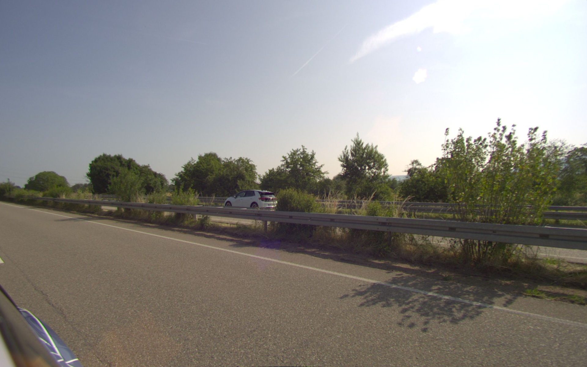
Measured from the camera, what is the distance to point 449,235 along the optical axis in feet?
18.8

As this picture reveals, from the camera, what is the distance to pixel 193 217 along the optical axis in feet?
39.3

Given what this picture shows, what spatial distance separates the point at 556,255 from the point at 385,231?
112 inches

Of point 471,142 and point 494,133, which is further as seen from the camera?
point 471,142

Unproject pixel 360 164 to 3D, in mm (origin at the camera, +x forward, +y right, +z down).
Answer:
(38928, 9157, -2174)

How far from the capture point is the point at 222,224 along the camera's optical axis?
475 inches

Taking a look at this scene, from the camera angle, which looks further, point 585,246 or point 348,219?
point 348,219

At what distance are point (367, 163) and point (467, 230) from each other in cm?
3486

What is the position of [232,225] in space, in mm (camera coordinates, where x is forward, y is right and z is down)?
(11772, -2193, 1626)

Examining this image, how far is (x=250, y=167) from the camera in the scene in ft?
182

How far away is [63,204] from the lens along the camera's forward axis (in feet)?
81.1

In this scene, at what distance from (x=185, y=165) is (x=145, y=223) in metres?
35.8

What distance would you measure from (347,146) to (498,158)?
125ft

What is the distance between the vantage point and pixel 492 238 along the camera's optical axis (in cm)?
518

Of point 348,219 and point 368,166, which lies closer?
point 348,219

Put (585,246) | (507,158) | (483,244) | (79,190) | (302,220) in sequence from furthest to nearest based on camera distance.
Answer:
1. (79,190)
2. (302,220)
3. (483,244)
4. (507,158)
5. (585,246)

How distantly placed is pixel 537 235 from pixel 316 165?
112 ft

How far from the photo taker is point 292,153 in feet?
134

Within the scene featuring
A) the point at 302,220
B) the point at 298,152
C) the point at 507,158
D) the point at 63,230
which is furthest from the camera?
the point at 298,152

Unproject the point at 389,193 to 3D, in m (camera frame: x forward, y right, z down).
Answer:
(41.77, 13.69, 1.52)

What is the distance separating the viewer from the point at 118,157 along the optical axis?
76.7 meters

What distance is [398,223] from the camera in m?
6.25

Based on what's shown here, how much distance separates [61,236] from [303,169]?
30.0m
